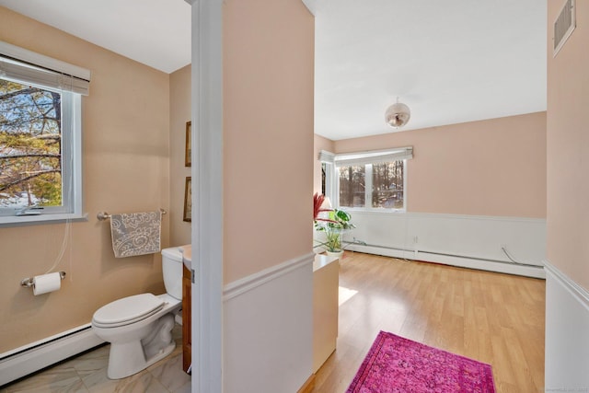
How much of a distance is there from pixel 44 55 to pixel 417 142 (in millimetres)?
4524

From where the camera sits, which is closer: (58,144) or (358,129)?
(58,144)

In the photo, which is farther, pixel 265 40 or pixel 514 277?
pixel 514 277

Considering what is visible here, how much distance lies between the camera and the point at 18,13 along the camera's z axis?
1.45m

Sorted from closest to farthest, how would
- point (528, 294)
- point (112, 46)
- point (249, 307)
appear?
1. point (249, 307)
2. point (112, 46)
3. point (528, 294)

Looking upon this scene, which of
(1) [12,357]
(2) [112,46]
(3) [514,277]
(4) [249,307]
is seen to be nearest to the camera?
(4) [249,307]

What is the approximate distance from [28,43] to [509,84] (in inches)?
157

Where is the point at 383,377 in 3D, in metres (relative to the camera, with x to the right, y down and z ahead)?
(0.58, 1.19, 1.53)

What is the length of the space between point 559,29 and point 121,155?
2.78m

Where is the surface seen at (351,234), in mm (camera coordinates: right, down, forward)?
(1143, 762, 4695)

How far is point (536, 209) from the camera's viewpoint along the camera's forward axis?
3.21 meters

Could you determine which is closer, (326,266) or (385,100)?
(326,266)

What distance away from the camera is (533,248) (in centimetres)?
322

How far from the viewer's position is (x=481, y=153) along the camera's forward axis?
350 centimetres

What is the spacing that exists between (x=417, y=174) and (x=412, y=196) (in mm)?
392

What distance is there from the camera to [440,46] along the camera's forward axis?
1.76 meters

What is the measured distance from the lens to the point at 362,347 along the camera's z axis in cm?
182

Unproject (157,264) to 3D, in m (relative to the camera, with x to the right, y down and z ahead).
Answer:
(-1.27, 0.63, 2.16)

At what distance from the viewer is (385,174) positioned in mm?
4426

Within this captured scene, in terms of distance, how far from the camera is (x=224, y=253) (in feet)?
3.09

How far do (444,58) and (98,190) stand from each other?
2983 millimetres

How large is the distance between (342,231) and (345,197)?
3.14 feet

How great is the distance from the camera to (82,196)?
1.74m
